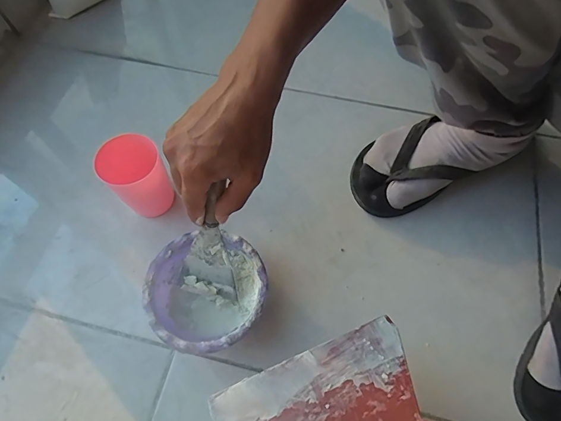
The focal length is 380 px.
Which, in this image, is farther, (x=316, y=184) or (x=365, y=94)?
(x=365, y=94)

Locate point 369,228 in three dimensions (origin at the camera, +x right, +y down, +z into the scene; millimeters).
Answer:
(115, 23, 485)

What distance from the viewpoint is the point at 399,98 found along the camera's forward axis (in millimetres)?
574

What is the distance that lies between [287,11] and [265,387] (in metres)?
0.31

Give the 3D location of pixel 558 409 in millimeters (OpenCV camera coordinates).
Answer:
(273, 195, 368)

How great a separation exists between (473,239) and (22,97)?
0.69 m

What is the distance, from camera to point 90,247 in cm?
47.4

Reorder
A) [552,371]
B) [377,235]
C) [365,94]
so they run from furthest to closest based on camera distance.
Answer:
1. [365,94]
2. [377,235]
3. [552,371]

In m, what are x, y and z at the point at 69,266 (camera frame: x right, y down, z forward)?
(-0.261, 0.069, 0.465)

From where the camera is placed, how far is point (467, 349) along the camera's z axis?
42.8cm

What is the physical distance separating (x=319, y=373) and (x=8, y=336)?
35.7 cm

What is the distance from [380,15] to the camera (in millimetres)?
654

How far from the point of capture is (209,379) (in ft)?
1.33

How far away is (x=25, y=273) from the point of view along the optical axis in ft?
1.51

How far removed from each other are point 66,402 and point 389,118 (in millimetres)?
541

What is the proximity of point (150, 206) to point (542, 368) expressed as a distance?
46.4cm

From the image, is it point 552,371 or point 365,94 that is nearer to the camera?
point 552,371

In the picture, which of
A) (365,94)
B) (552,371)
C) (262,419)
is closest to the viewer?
(262,419)

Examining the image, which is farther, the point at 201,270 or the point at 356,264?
the point at 356,264

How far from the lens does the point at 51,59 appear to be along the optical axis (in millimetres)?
613

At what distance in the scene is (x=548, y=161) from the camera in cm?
53.1

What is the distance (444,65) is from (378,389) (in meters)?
0.26

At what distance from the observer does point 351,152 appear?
0.53 meters
